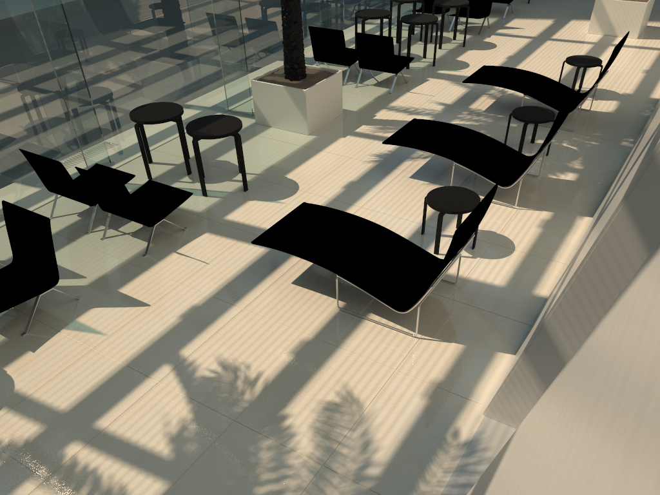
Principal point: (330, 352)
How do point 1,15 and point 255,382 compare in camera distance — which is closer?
point 255,382

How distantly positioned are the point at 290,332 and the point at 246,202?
101 inches

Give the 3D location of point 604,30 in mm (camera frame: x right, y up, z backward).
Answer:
(5747, 6737, -11776)

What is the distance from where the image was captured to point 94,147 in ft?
23.1

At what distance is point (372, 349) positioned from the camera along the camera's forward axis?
4935mm

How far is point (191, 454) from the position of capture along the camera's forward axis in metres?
4.16

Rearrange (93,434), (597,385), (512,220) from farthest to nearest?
1. (512,220)
2. (93,434)
3. (597,385)

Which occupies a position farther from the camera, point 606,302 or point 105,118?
point 105,118

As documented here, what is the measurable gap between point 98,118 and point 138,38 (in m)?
1.20

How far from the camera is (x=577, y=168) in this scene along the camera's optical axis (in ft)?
24.2

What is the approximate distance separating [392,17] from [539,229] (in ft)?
28.7

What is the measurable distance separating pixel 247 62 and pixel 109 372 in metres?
6.64

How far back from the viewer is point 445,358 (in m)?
4.82

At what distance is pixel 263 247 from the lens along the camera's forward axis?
20.3 feet

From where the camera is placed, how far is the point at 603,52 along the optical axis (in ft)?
36.0

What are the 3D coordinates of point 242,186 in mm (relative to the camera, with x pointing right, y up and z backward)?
(-1130, 2141, -7271)

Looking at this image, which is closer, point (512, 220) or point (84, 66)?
point (512, 220)

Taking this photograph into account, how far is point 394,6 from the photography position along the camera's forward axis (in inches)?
486

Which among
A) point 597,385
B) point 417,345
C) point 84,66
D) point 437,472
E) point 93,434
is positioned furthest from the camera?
point 84,66

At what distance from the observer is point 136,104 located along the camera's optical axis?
25.3ft

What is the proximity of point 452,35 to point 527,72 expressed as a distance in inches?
162

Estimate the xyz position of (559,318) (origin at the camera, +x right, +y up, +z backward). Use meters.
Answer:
(1.42, 0.21, -3.47)

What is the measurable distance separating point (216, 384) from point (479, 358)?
7.35ft
